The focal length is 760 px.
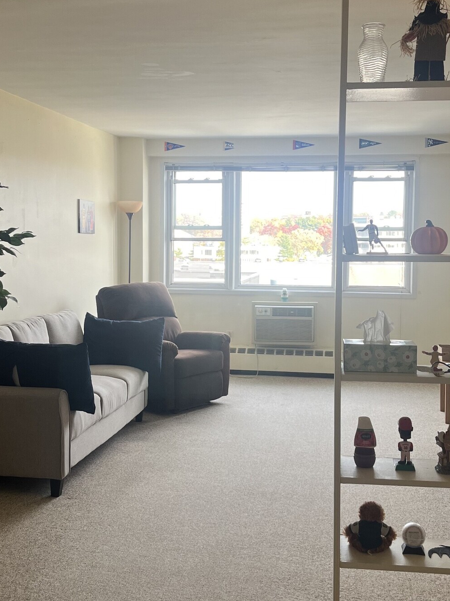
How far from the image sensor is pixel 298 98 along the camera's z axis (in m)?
5.68

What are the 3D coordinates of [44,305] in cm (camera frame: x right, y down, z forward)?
(-144, 4, 608)

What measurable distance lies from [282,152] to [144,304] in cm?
231

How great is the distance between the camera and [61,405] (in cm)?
421

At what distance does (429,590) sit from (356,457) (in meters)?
0.99

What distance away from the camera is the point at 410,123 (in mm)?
6875

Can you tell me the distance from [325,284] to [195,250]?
4.79 feet

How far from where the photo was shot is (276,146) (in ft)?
26.0

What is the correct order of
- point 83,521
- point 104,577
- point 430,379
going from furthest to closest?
1. point 83,521
2. point 104,577
3. point 430,379

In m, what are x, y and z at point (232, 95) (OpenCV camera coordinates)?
(0.06, -1.51, 5.56)

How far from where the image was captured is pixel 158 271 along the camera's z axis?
27.3ft

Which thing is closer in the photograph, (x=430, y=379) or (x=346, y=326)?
(x=430, y=379)

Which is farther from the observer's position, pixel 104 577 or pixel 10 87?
pixel 10 87

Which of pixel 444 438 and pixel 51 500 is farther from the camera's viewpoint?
pixel 51 500

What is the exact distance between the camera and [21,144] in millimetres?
5601

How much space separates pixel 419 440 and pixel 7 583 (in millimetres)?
3206

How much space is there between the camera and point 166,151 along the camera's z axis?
26.4ft

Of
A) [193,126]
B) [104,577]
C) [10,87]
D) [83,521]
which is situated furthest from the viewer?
[193,126]

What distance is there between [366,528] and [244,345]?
5.70 metres

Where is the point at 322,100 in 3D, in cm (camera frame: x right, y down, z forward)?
(74, -152, 576)

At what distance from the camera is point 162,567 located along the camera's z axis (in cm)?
337

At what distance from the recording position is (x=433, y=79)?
2400 mm

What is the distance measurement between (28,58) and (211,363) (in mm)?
3015
